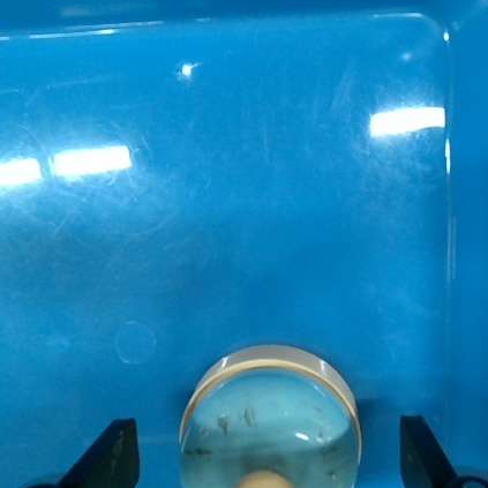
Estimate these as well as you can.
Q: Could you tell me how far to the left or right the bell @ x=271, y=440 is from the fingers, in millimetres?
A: 3 to the right
